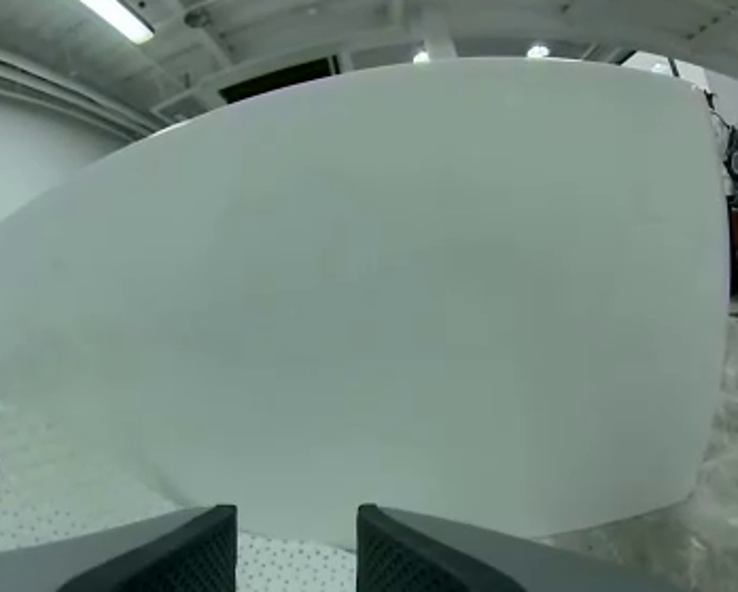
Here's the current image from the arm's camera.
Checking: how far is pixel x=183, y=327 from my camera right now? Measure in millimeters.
323 mm, roughly.
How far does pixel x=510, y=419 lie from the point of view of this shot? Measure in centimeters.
Maybe 33 cm.
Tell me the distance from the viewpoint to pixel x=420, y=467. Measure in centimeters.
34 cm or so.
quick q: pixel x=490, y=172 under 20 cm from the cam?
no
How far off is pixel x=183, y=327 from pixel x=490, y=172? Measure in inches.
Looks like 14 in.
